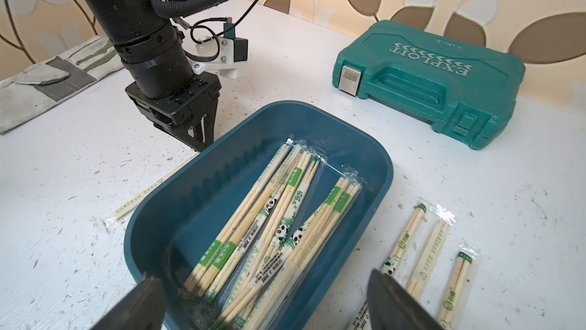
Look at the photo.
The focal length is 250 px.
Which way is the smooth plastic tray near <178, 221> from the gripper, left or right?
left
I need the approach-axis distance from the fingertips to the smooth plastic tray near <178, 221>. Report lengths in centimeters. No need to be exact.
15
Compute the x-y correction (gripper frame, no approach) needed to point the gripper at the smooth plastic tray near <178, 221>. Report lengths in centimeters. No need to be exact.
9 left; 10 down
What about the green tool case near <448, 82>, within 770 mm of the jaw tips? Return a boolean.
true
